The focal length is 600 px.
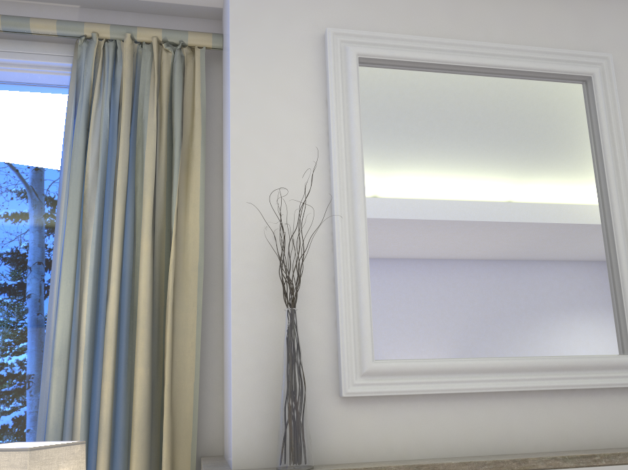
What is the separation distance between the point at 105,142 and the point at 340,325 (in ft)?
2.92

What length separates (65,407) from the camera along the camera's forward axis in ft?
5.14

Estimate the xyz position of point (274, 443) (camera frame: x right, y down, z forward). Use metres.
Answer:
(-0.09, 0.46, 1.32)

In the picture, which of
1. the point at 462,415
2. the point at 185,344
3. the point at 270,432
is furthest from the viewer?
the point at 185,344

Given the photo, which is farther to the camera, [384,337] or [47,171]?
[47,171]

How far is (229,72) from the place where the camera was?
1.54 m

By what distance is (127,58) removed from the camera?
1823mm

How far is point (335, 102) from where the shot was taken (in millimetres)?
1538

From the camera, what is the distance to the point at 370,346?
1.38 meters

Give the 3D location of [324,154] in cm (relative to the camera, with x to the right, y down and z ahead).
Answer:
(3, -20, 153)

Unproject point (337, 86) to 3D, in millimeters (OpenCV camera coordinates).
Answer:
(61, -377, 1559)

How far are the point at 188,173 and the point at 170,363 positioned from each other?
559 millimetres

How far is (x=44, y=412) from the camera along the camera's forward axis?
61.4 inches

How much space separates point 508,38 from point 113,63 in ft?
3.77

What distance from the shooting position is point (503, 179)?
160 centimetres

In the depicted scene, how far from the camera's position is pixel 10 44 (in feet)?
6.03

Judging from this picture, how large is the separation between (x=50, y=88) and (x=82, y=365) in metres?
0.91

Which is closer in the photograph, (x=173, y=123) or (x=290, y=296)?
(x=290, y=296)

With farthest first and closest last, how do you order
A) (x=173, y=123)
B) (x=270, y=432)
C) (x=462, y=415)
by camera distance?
(x=173, y=123)
(x=462, y=415)
(x=270, y=432)

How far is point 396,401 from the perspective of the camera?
1.40 meters

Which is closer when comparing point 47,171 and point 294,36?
point 294,36

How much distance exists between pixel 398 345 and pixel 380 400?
5.4 inches

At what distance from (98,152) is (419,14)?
0.98 metres
